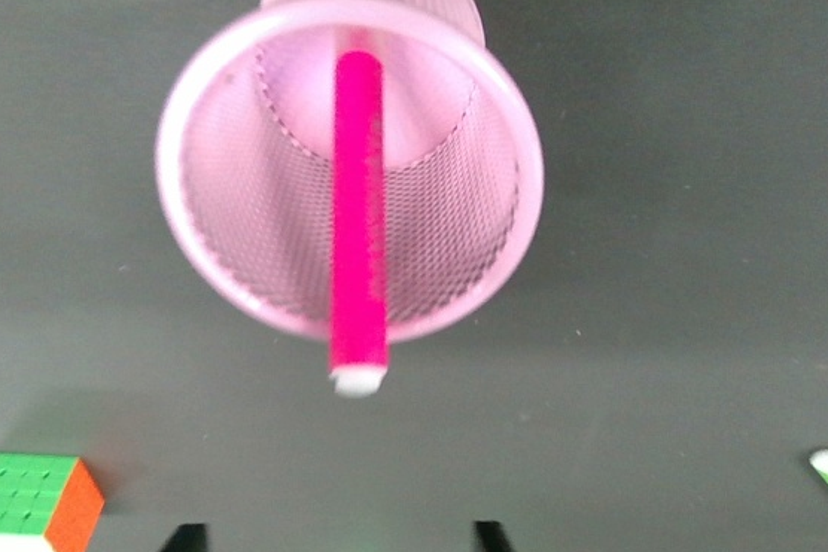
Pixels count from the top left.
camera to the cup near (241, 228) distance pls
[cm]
Roughly 16.8cm.
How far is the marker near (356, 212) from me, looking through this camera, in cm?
Roughly 15.3cm.
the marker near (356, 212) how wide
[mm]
Roughly 14mm.
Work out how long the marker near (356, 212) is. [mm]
Roughly 98mm.
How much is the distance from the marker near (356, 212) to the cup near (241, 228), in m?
Roughly 0.037m.
